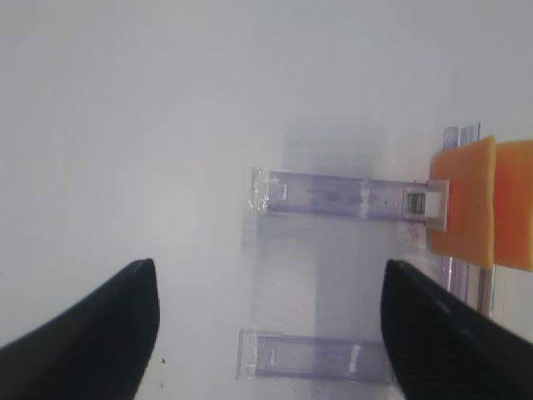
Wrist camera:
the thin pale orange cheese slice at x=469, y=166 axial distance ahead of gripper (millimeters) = 164
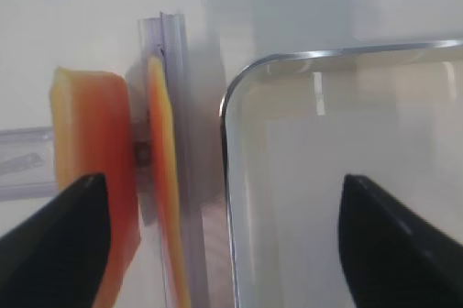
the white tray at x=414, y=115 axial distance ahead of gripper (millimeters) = 102
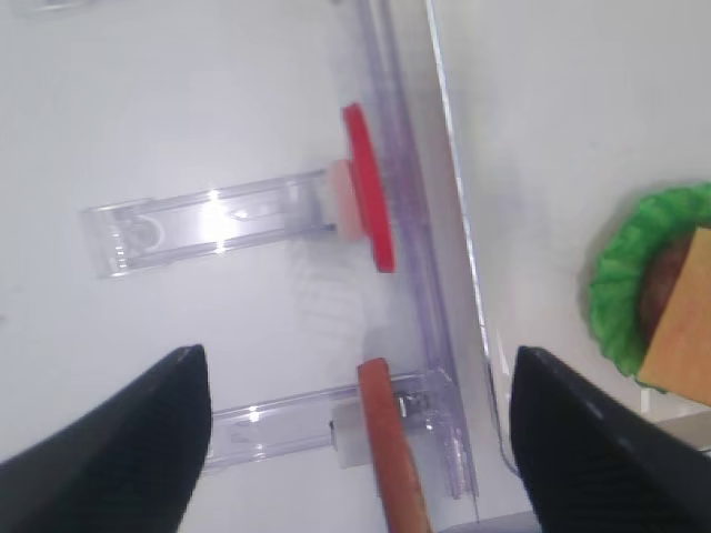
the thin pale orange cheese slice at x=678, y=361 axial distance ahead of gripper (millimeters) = 133
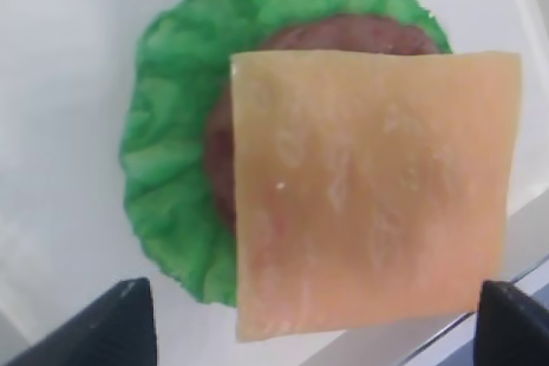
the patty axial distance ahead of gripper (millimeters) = 62
